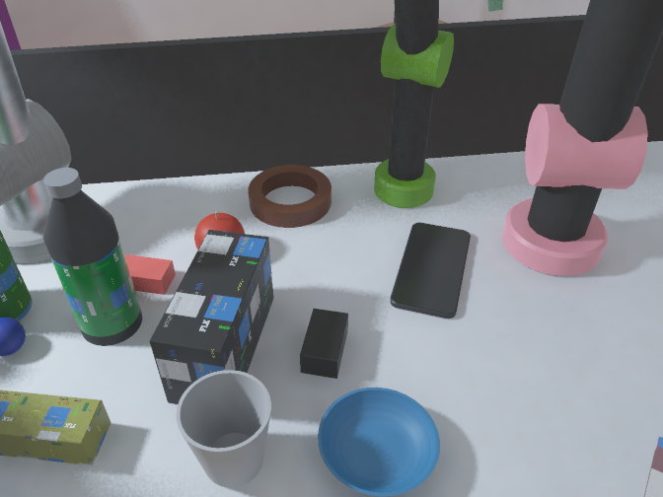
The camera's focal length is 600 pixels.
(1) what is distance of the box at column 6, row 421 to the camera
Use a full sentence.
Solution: The image puts the box at column 6, row 421 at a depth of 20.3 inches.
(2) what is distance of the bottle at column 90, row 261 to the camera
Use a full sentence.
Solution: The image puts the bottle at column 90, row 261 at a depth of 21.8 inches.
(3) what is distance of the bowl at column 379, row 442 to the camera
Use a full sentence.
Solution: The image puts the bowl at column 379, row 442 at a depth of 21.4 inches.
